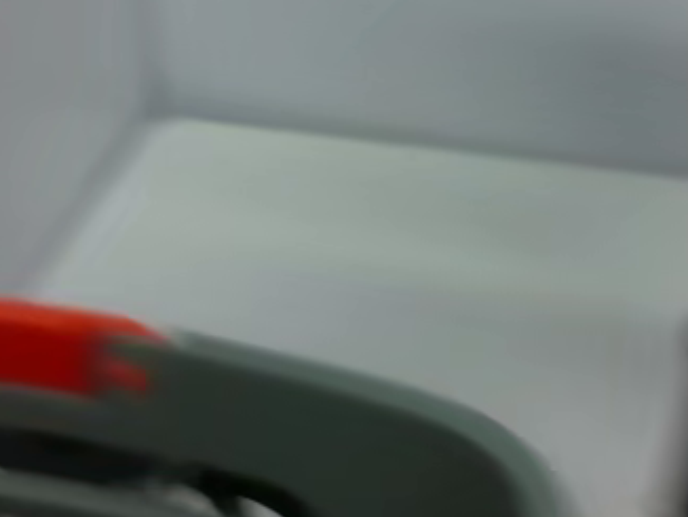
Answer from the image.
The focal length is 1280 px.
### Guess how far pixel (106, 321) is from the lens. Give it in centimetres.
35.7 centimetres

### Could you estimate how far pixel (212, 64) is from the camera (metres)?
0.835 metres

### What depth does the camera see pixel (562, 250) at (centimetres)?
73.3 centimetres

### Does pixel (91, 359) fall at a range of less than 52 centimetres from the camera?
yes

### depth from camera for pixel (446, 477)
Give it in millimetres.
332 millimetres

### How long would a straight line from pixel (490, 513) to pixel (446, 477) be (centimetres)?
2.0 centimetres

